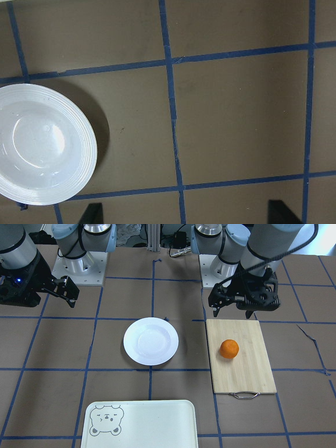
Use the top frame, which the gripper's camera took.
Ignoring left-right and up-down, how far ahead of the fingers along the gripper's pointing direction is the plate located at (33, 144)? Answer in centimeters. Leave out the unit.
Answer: 32.5
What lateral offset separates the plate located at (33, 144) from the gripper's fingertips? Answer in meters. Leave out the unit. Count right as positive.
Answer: -0.248
